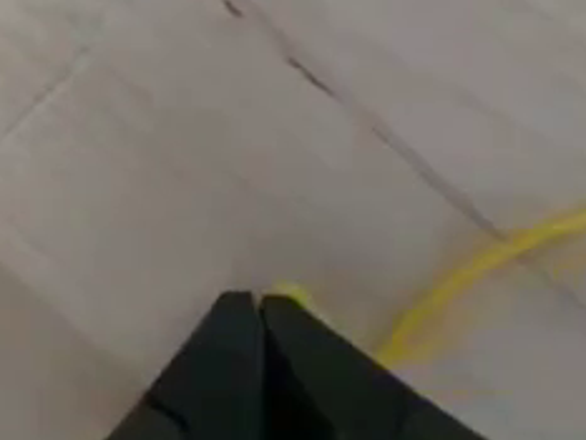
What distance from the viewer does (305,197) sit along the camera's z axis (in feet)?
0.343

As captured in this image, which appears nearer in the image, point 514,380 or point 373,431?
point 373,431

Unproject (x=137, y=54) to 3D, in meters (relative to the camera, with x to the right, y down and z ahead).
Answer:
(-0.019, -0.020, 0.098)

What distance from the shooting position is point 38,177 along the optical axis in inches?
3.89

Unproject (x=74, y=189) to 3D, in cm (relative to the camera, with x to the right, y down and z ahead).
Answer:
(-2.7, -0.4, 10.0)

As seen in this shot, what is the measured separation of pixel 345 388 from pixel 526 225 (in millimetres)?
42

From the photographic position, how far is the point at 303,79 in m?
0.102

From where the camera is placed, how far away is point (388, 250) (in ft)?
0.352

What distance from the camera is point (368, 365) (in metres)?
0.085

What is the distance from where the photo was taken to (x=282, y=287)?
106 millimetres

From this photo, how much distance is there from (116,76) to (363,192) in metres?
0.034

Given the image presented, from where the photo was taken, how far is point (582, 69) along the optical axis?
107mm

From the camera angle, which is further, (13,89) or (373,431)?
(13,89)

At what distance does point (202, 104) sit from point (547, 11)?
4.4cm

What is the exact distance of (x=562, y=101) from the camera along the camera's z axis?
0.107m

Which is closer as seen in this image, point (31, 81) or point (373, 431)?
point (373, 431)

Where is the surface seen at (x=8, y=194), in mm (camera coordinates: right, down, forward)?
(-36, -3, 99)

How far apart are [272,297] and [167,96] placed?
2.9 cm

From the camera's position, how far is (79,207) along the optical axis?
100 millimetres

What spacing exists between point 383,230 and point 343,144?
0.040 ft
